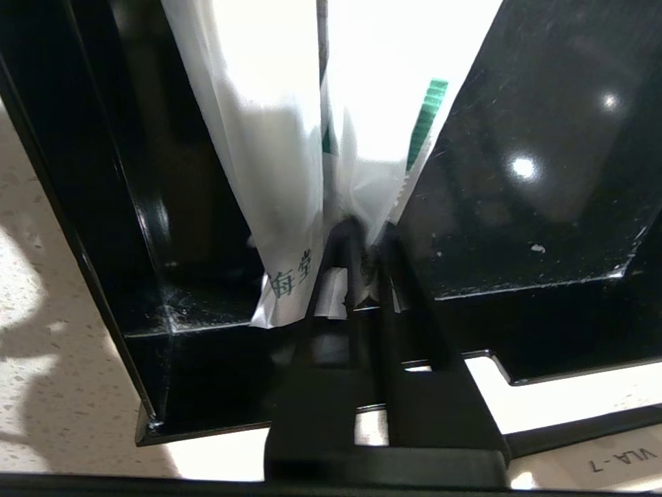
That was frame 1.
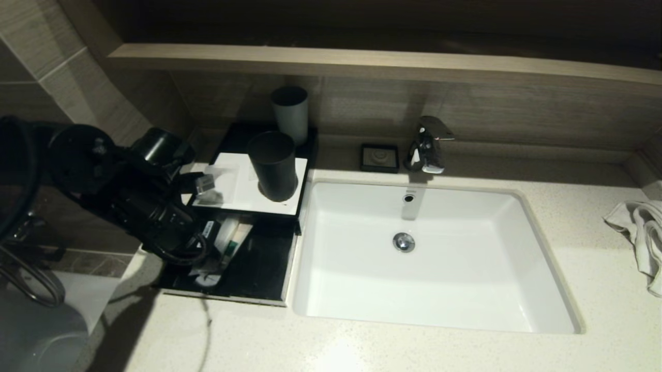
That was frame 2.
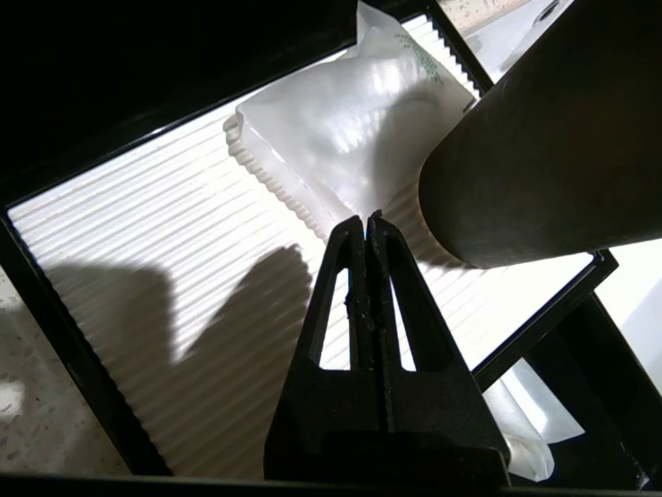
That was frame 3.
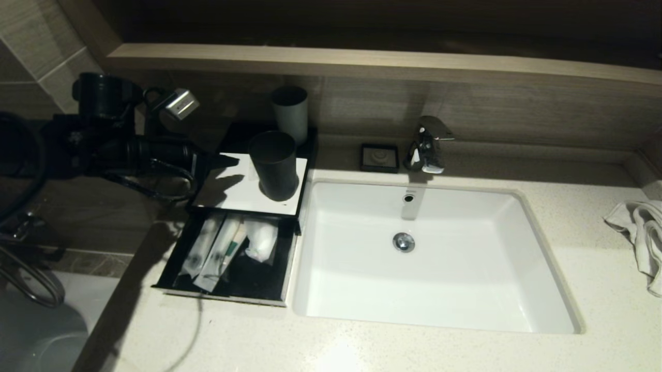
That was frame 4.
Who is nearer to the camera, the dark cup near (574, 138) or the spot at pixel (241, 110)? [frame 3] the dark cup near (574, 138)
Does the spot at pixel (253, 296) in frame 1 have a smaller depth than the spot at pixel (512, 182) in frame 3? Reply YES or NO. NO
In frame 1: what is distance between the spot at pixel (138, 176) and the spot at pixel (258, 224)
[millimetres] 39 mm
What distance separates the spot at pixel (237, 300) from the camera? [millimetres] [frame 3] 160 mm
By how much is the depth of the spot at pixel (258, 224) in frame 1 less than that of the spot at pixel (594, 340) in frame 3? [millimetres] 98 mm
